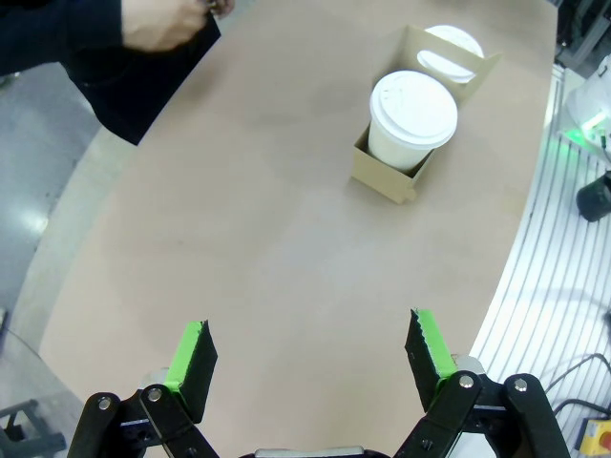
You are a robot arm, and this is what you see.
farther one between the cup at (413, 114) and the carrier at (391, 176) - the carrier
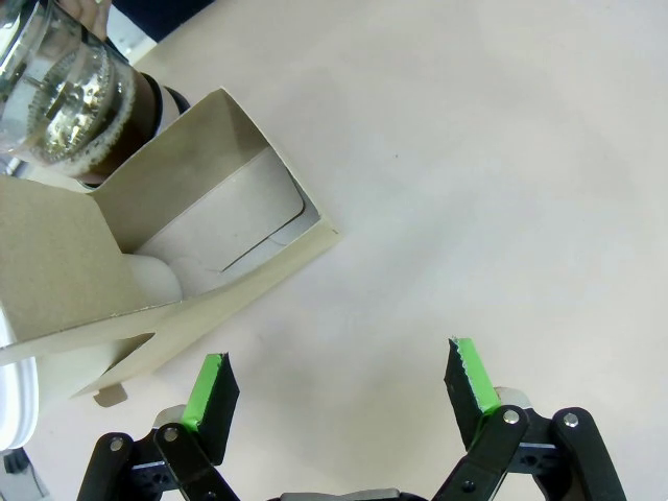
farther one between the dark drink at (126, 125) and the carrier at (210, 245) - the carrier
